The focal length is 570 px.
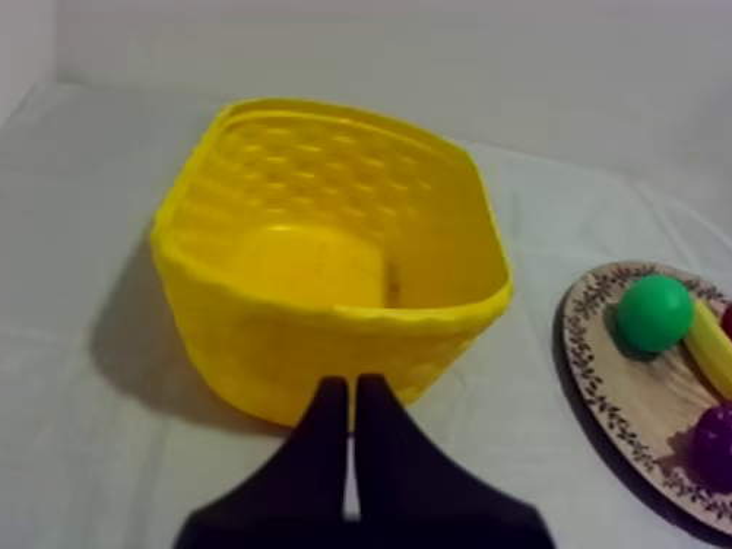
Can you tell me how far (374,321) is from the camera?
24.9 cm

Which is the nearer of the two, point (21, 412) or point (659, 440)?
point (21, 412)

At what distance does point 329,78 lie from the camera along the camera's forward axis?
654mm

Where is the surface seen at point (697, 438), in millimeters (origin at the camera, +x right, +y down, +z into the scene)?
(241, 118, 345)

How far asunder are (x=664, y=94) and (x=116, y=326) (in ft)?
2.33

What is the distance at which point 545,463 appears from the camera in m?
0.35

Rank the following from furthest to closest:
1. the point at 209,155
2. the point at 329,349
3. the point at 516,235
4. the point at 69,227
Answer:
the point at 516,235
the point at 69,227
the point at 209,155
the point at 329,349

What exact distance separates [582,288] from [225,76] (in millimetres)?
474

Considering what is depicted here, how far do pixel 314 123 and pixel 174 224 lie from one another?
18.3 cm

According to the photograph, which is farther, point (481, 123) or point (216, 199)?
point (481, 123)

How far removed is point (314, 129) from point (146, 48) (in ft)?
1.09

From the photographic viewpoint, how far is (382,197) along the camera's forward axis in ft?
1.53

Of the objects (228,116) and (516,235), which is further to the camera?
(516,235)

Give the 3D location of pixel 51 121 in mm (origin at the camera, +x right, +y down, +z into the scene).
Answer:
(-353, -175, 552)

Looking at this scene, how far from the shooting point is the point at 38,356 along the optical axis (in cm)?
31.9

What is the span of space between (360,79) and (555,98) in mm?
252

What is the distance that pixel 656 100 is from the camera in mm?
670

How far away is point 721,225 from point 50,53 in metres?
0.96

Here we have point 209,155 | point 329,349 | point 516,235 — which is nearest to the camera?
point 329,349

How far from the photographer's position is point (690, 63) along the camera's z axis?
2.081 ft

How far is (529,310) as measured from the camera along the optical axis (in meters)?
0.47

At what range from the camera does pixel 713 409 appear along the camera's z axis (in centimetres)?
35.5

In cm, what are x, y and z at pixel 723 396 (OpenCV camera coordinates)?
(32.2, 10.8, 42.3)
